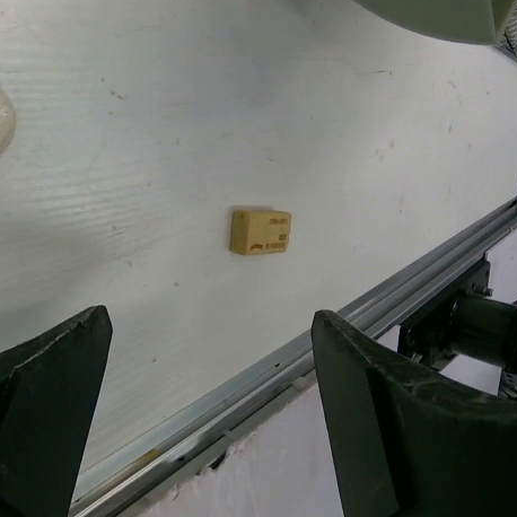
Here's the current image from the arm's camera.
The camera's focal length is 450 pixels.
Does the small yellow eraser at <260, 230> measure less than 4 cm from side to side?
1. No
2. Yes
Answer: 2.
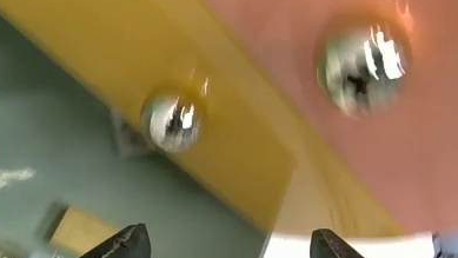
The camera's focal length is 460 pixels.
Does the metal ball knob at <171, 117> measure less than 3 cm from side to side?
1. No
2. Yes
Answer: 2.
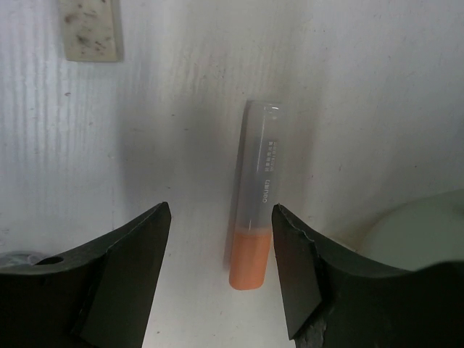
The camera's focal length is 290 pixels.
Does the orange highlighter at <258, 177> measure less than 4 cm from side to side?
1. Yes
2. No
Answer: 1.
